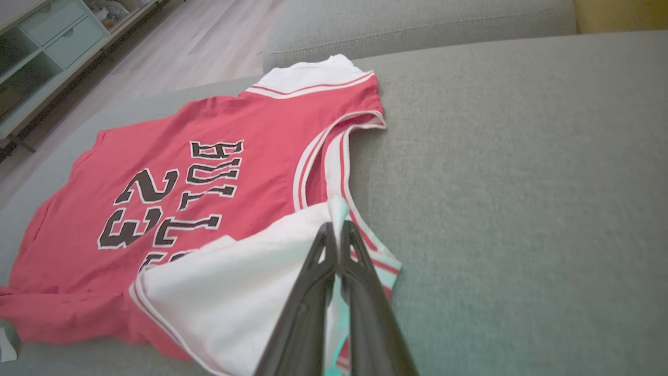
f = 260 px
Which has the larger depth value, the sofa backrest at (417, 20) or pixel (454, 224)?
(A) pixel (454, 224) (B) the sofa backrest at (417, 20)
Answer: B
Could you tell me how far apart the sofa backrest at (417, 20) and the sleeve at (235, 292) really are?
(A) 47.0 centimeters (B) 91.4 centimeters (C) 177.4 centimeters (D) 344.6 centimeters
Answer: A
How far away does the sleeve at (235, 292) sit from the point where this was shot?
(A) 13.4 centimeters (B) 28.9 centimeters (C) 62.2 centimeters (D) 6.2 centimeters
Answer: A
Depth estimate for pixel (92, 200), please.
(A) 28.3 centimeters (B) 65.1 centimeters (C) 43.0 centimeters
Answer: A
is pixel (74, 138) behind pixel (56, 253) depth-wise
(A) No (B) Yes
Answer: B
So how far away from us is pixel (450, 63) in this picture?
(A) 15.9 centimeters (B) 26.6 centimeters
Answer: B
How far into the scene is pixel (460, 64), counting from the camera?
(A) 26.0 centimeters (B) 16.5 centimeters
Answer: A
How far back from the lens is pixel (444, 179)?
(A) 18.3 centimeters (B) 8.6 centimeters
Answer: A
